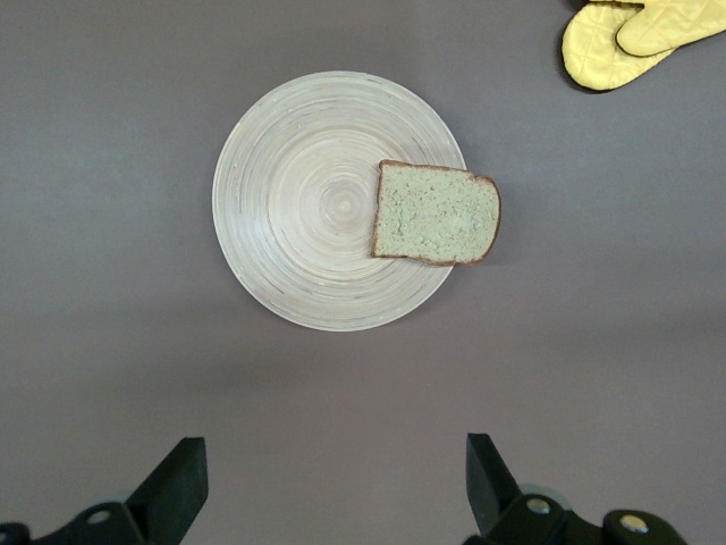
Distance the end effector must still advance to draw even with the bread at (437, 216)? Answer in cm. 34.8
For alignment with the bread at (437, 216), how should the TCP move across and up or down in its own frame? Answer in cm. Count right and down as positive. (9.0, -10.2)
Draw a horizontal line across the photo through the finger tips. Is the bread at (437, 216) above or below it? above
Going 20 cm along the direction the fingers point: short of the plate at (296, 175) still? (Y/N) Y
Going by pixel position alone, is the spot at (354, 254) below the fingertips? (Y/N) N
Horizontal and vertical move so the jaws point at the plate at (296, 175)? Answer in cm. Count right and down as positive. (-7.5, -15.3)
